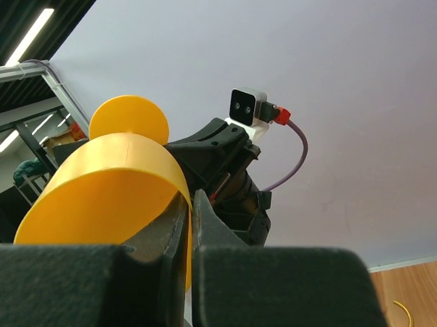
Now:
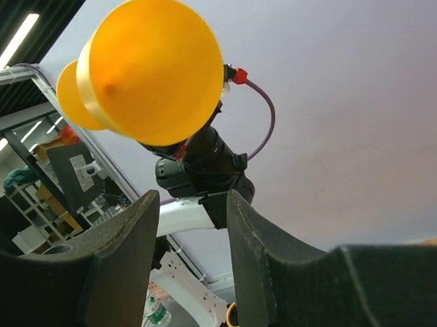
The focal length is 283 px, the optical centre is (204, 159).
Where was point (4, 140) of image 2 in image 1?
[16, 132]
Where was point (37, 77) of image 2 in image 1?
[47, 74]
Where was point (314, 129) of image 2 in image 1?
[326, 138]
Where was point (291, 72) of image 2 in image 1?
[304, 79]
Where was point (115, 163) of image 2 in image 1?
hidden
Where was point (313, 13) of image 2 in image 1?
[331, 18]
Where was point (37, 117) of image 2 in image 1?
[48, 111]
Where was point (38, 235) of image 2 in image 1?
hidden
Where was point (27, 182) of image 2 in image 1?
[36, 174]
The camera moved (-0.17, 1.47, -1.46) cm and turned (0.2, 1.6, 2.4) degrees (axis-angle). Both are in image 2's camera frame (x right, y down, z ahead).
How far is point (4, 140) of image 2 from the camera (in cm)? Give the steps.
In image 1: (16, 132)
Lens distortion: small
Without the rotation = (16, 132) rotated by (-0.2, -1.6, -2.4) degrees = (3, 141)
Parallax in x = 3 - 4 = -1 px, too small to triangulate
Estimated depth ~ 407.9 cm
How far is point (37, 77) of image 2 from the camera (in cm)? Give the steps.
In image 1: (47, 74)
Lens distortion: small
Without the rotation = (47, 74) rotated by (-0.2, -1.6, -2.4) degrees = (33, 81)
Parallax in x = 33 - 37 = -4 px, too small to triangulate
Estimated depth ~ 84.2 cm
